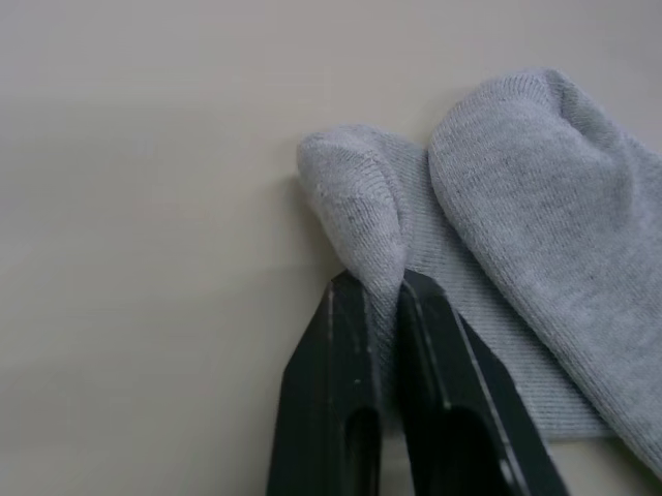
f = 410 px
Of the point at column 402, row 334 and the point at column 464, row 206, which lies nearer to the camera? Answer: the point at column 402, row 334
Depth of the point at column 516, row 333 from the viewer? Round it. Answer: approximately 4 in
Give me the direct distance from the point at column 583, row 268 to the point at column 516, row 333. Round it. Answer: approximately 1 in
